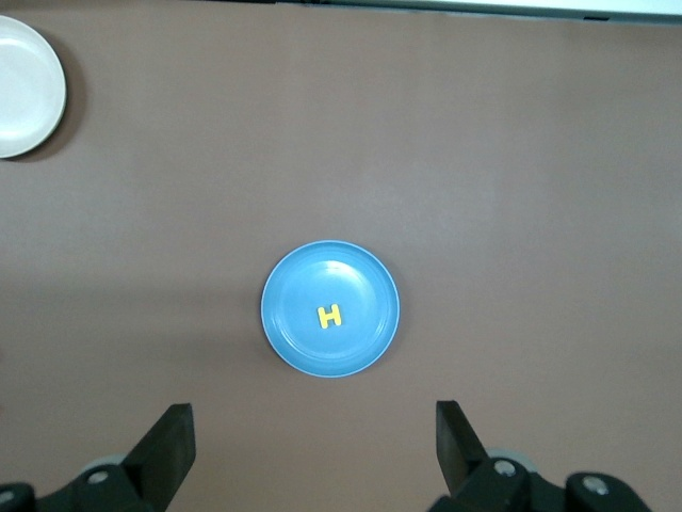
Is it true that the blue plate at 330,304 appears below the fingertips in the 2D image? no
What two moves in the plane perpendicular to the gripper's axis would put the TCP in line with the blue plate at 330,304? left by 0.3cm and down by 6.0cm
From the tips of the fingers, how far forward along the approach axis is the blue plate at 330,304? 43.8cm
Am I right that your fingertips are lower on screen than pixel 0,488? no
